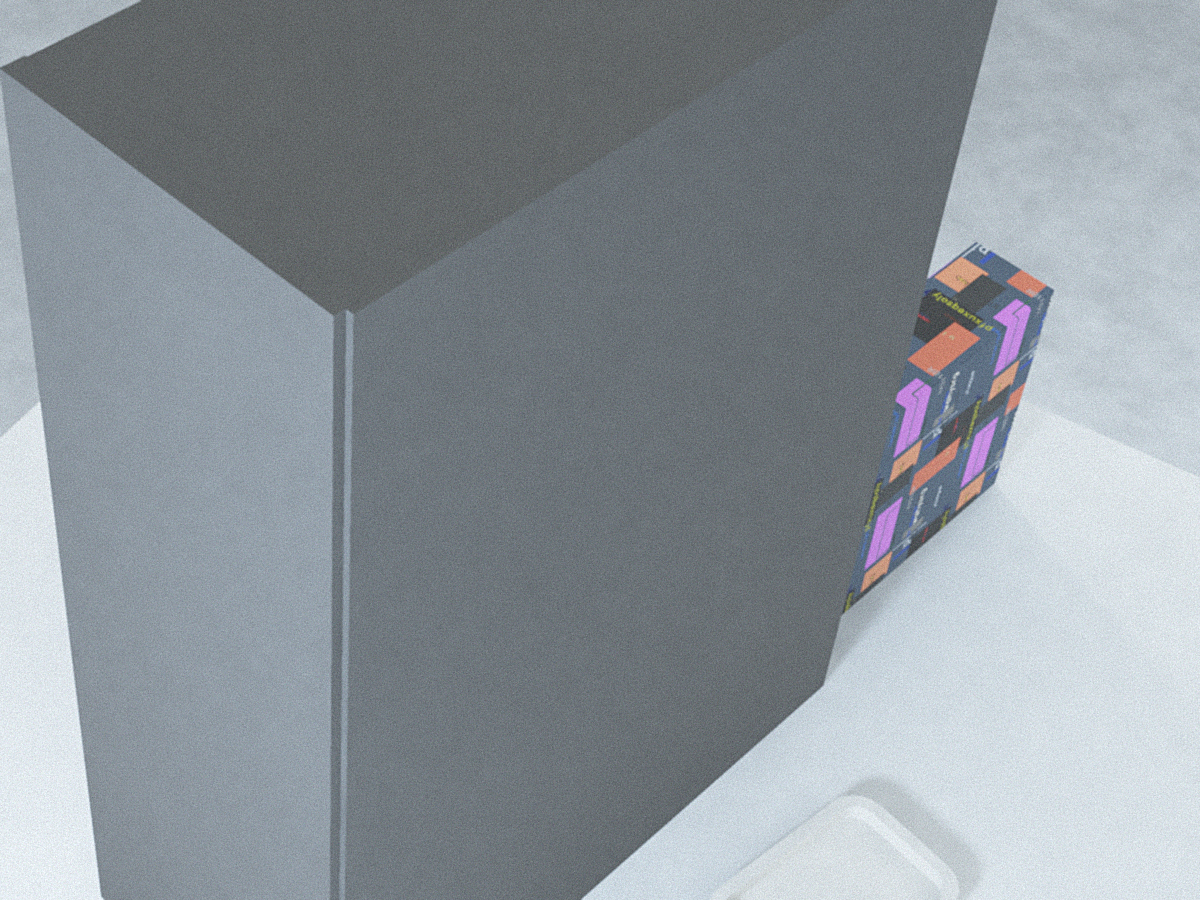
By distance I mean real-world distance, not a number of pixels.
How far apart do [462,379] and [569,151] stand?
94mm

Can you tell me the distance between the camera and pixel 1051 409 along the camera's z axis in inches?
99.58

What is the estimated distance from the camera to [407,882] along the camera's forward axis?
1.093m

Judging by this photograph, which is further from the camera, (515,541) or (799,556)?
(799,556)

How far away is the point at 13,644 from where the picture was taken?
1379mm

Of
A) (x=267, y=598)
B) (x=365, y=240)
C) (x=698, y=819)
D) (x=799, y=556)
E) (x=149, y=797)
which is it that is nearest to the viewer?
(x=365, y=240)

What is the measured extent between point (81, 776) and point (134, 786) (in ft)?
0.613

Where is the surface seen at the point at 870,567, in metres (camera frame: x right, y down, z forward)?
(0.168, 0.073, 1.441)

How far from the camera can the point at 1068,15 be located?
3.047 m

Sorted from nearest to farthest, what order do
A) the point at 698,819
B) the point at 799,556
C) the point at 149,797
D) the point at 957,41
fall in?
1. the point at 957,41
2. the point at 149,797
3. the point at 799,556
4. the point at 698,819

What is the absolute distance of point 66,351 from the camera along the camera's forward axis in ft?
3.105

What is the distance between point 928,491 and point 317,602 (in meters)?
0.627

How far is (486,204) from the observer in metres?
0.834

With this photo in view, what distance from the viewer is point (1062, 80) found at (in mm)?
2947

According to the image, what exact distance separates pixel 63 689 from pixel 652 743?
1.190 feet

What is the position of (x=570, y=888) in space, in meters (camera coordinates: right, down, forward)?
(-0.016, 0.239, 1.268)

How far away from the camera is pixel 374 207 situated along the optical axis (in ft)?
2.716

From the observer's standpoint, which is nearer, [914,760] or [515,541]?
[515,541]

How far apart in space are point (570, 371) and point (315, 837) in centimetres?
24.8

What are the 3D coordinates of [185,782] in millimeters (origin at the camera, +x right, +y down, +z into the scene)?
(-195, 157, 1095)

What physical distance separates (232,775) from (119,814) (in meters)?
0.155

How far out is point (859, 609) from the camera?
1.455 m

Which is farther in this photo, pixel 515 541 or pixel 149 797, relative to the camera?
pixel 149 797
